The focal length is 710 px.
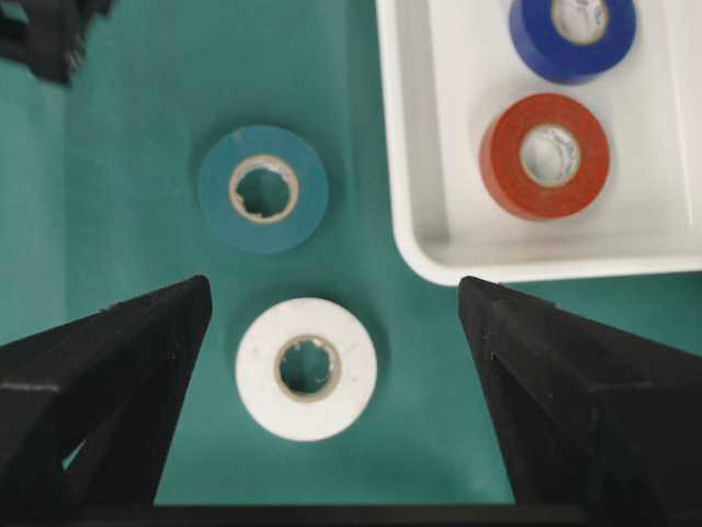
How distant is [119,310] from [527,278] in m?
0.285

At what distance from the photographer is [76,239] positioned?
378 mm

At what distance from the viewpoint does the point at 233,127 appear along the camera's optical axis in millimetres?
397

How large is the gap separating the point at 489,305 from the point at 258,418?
25.5 cm

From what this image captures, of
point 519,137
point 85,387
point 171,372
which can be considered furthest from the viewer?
point 519,137

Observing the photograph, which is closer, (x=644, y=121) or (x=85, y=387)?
(x=85, y=387)

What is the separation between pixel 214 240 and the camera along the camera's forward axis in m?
0.390

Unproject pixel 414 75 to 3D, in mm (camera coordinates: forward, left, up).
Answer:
(417, -40, 117)

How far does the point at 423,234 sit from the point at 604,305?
0.390 feet

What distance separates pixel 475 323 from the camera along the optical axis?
15.2cm

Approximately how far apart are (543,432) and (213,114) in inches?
12.48

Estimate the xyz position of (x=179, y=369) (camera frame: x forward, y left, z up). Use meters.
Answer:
(0.143, 0.033, -0.019)

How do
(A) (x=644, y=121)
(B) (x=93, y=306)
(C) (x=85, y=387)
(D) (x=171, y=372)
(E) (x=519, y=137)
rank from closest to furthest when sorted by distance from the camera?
(C) (x=85, y=387)
(D) (x=171, y=372)
(B) (x=93, y=306)
(E) (x=519, y=137)
(A) (x=644, y=121)

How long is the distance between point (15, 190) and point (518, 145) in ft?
0.904

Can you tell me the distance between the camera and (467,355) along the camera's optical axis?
40.6 cm

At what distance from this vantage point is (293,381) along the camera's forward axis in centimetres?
38.9

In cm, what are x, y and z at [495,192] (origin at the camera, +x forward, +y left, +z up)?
(41.0, -8.6, 4.7)

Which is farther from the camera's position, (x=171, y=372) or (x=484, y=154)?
(x=484, y=154)

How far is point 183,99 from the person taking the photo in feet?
1.294

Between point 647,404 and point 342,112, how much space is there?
1.129 feet

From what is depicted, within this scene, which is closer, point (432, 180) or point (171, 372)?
point (171, 372)

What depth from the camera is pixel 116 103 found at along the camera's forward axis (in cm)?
38.8

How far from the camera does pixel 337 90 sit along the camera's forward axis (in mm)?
409
